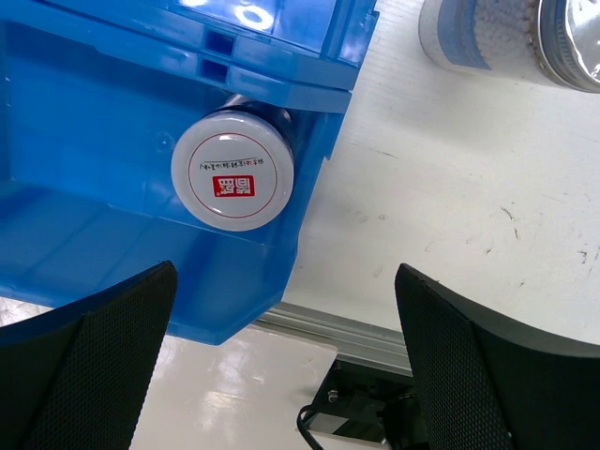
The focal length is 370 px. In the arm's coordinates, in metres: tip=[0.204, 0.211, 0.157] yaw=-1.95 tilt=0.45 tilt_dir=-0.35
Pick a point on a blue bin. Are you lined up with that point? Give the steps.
Blue bin: pixel (95, 121)
Going straight down, the gripper lands at: (292, 195)
Error right in the image ≈ -0.143 m
Error up in the image ≈ 0.039 m
Image right, in the arm's axes = (cos(yaw), sin(yaw)) = (cos(-1.95), sin(-1.95)) = (-0.370, -0.929)
Image up, in the arm's axes = (-sin(yaw), cos(yaw)) = (0.929, -0.370)
Move = error right × image right + error up × image up = -0.143 × (-0.370, -0.929) + 0.039 × (0.929, -0.370) = (0.089, 0.118) m
Goal = tip + move = (0.204, 0.211) + (0.089, 0.118) = (0.293, 0.329) m
Length of the move = √(0.089² + 0.118²) = 0.148 m
Lined up (within 0.02 m)? 0.148 ≥ 0.02, so no
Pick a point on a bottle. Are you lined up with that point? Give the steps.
Bottle: pixel (232, 161)
Going straight down, the gripper lands at: (292, 195)
Error right in the image ≈ -0.028 m
Error up in the image ≈ 0.033 m
Image right, in the arm's axes = (cos(yaw), sin(yaw)) = (cos(-1.95), sin(-1.95)) = (-0.370, -0.929)
Image up, in the arm's axes = (-sin(yaw), cos(yaw)) = (0.929, -0.370)
Move = error right × image right + error up × image up = -0.028 × (-0.370, -0.929) + 0.033 × (0.929, -0.370) = (0.041, 0.014) m
Goal = tip + move = (0.204, 0.211) + (0.041, 0.014) = (0.245, 0.225) m
Length of the move = √(0.041² + 0.014²) = 0.043 m
Lined up (within 0.02 m)? 0.043 ≥ 0.02, so no
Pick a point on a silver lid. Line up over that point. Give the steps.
Silver lid: pixel (569, 22)
Going straight down, the gripper lands at: (292, 195)
Error right in the image ≈ 0.088 m
Error up in the image ≈ 0.090 m
Image right, in the arm's axes = (cos(yaw), sin(yaw)) = (cos(-1.95), sin(-1.95)) = (-0.370, -0.929)
Image up, in the arm's axes = (-sin(yaw), cos(yaw)) = (0.929, -0.370)
Move = error right × image right + error up × image up = 0.088 × (-0.370, -0.929) + 0.090 × (0.929, -0.370) = (0.051, -0.115) m
Goal = tip + move = (0.204, 0.211) + (0.051, -0.115) = (0.255, 0.096) m
Length of the move = √(0.051² + (-0.115)²) = 0.126 m
Lined up before the move (within 0.02 m)? 0.126 ≥ 0.02, so no
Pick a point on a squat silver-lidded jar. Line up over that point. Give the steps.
Squat silver-lidded jar: pixel (536, 41)
Going straight down, the gripper lands at: (292, 195)
Error right in the image ≈ 0.087 m
Error up in the image ≈ 0.085 m
Image right, in the arm's axes = (cos(yaw), sin(yaw)) = (cos(-1.95), sin(-1.95)) = (-0.370, -0.929)
Image up, in the arm's axes = (-sin(yaw), cos(yaw)) = (0.929, -0.370)
Move = error right × image right + error up × image up = 0.087 × (-0.370, -0.929) + 0.085 × (0.929, -0.370) = (0.047, -0.112) m
Goal = tip + move = (0.204, 0.211) + (0.047, -0.112) = (0.251, 0.099) m
Length of the move = √(0.047² + (-0.112)²) = 0.121 m
Lined up before the move (within 0.02 m)? 0.121 ≥ 0.02, so no
